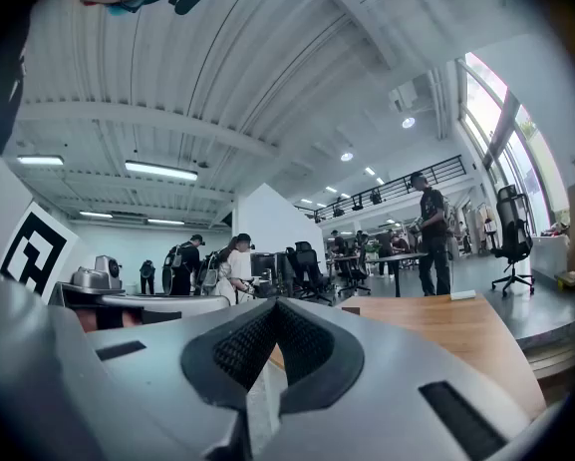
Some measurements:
Q1. From where this photo was taken, how far away is point (x=201, y=119) in m? Format: JSON
A1. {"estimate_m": 1.42}

Q2. Verify: point (x=351, y=102) has smaller depth from the camera than point (x=354, y=289). Format: JSON
A2. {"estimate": true}

Q3. Please report the distance between the lens and point (x=258, y=96). Report lengths in m. Format: JSON
A3. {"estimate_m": 1.28}

